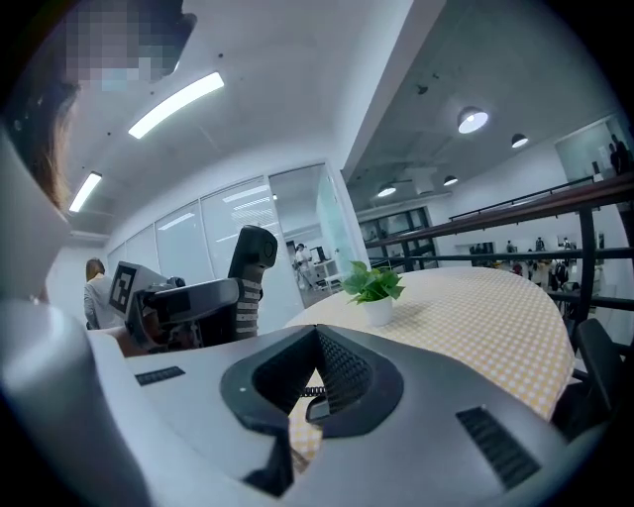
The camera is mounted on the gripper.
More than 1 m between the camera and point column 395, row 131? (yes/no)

Yes

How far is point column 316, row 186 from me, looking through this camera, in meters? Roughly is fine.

2.7

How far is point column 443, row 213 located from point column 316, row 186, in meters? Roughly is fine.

5.9

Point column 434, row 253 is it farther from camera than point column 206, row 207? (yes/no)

Yes

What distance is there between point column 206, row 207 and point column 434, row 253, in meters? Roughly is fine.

7.2

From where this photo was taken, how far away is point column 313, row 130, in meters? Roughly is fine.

2.0

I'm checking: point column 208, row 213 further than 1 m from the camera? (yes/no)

Yes

